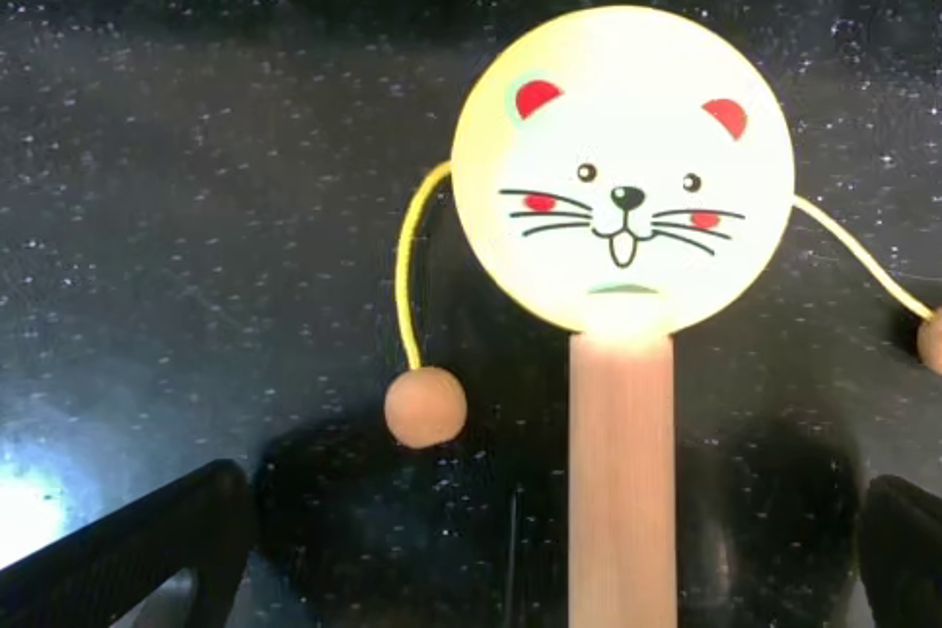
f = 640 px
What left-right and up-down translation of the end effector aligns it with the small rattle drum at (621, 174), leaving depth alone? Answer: right by 0.009 meters, then up by 0.045 meters
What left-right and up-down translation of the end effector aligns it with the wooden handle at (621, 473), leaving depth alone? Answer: right by 0.009 meters, then up by 0.011 meters
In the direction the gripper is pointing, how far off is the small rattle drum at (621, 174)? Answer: 0.014 meters
